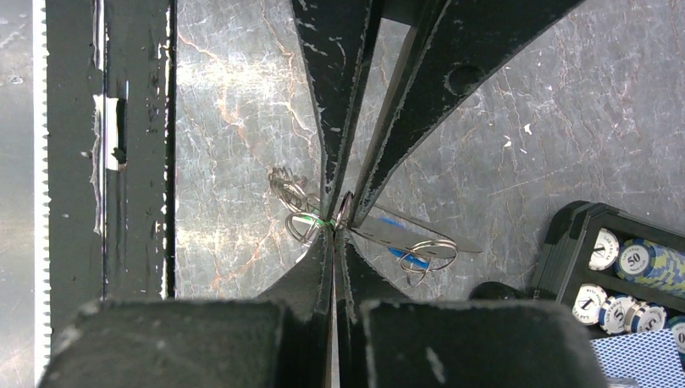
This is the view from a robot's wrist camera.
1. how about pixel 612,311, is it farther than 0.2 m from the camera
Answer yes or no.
yes
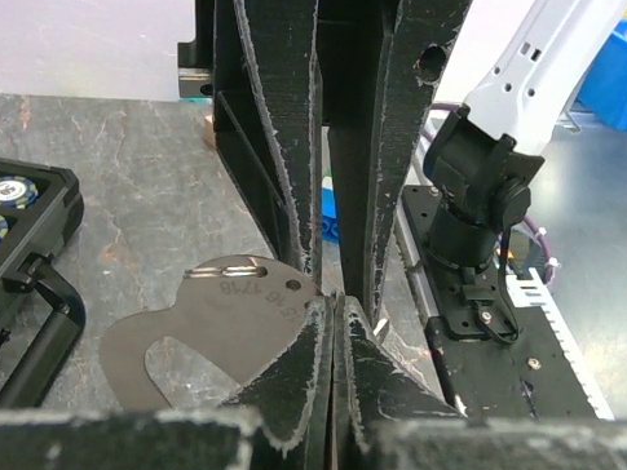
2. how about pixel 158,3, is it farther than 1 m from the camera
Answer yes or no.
no
